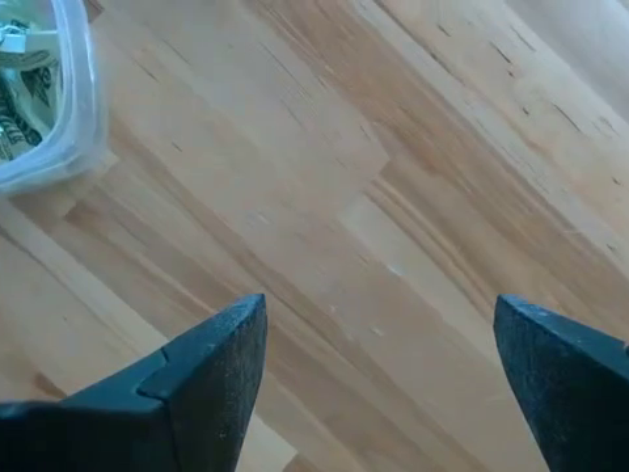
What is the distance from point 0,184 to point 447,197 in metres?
0.172

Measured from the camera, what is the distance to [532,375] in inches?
3.36

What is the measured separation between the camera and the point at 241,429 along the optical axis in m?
0.090

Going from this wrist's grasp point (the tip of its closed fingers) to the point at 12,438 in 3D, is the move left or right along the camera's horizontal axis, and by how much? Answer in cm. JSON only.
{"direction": "left", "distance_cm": 4.5}

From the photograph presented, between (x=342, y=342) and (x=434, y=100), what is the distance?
120 millimetres

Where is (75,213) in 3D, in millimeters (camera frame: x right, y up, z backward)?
(-102, 10, -189)

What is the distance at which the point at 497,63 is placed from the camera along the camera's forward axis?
199 mm

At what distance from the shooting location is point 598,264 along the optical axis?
0.644ft

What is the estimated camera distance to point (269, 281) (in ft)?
0.627

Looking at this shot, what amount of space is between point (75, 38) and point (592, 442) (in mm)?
184

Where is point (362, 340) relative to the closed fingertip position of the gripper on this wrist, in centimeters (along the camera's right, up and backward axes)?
(0.3, -2.8, -8.3)

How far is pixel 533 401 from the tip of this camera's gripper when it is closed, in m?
0.039

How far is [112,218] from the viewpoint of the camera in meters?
0.190

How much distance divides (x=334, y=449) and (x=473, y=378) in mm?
71

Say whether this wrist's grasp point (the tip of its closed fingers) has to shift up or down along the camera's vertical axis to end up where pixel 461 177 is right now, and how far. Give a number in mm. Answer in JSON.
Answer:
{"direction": "up", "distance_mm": 46}

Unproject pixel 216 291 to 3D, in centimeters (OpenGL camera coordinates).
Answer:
(-4.2, -2.4, -19.0)

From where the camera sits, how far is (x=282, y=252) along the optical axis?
192 mm

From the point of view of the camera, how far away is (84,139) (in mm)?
156

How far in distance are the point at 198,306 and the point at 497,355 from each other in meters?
0.138

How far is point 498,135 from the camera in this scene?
197 mm

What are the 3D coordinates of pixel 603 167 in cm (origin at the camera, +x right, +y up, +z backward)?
(14.2, 3.4, -19.8)

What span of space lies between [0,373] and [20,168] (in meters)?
0.094
